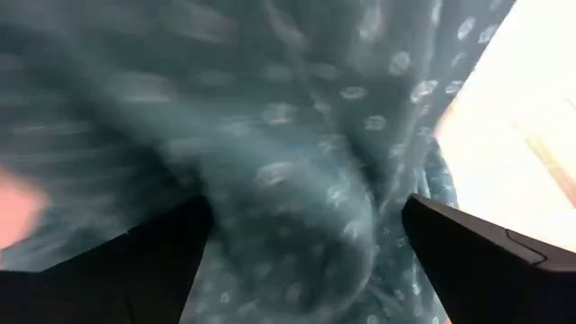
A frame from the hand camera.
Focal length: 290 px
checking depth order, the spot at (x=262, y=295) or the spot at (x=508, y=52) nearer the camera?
the spot at (x=262, y=295)
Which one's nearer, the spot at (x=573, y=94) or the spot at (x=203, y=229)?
the spot at (x=203, y=229)
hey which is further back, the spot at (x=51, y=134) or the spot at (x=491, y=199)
the spot at (x=491, y=199)
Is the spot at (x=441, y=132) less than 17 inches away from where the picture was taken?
yes
